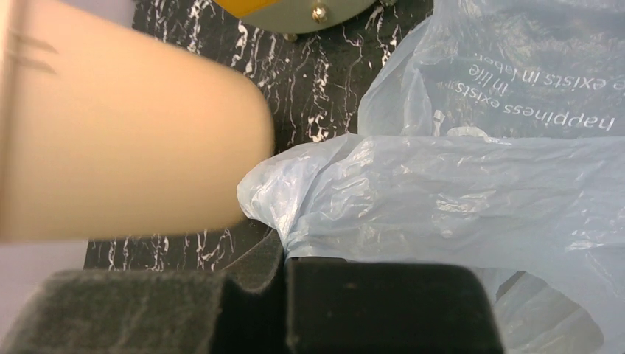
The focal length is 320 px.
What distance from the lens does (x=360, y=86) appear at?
16.59 inches

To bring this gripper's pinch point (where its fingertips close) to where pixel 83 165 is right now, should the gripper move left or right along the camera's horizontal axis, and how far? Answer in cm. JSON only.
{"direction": "left", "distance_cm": 16.2}

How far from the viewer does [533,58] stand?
25.5 cm

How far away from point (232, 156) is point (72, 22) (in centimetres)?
16.1

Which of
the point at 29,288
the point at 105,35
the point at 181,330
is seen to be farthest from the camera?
the point at 29,288

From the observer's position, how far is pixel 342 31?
1.486 feet

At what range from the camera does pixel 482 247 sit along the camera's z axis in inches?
8.31

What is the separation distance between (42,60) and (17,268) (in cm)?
66.9

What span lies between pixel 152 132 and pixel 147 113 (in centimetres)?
1.5

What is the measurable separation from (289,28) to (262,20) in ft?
0.128

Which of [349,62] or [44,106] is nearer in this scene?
[44,106]

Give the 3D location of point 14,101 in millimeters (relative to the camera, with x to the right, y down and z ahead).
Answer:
(-193, -51, 204)

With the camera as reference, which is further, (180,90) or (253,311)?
(180,90)

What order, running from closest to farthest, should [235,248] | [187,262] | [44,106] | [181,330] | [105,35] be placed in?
1. [181,330]
2. [44,106]
3. [105,35]
4. [235,248]
5. [187,262]

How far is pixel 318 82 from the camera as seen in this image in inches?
18.07

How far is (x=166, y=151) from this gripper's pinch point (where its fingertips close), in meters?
0.174

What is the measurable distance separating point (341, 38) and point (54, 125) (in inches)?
14.13

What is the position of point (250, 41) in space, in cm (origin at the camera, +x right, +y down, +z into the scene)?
(-10.7, -23.9, 55.0)

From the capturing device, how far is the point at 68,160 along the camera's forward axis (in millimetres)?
228

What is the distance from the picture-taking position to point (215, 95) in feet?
1.016

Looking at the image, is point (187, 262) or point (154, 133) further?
point (187, 262)

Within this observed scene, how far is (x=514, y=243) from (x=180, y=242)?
499 millimetres

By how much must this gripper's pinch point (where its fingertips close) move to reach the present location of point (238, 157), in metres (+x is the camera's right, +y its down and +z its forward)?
(-0.069, -0.041, 0.179)

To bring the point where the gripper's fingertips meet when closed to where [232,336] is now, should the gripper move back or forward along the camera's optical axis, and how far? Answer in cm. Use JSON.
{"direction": "back", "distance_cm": 10.8}

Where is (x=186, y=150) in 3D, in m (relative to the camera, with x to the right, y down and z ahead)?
(-0.112, -0.026, 0.282)

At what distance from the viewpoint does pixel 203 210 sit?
32.4 centimetres

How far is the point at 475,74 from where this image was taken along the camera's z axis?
0.889ft
